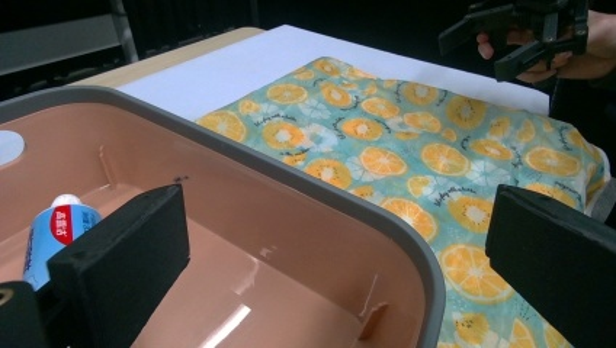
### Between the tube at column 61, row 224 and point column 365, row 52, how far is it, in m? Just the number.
0.519

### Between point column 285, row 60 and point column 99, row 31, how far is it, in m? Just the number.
1.635

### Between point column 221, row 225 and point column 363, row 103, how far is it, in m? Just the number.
0.269

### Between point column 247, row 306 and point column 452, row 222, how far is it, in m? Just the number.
0.185

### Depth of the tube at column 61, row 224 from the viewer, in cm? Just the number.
18.4

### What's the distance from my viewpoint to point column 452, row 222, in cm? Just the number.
27.4

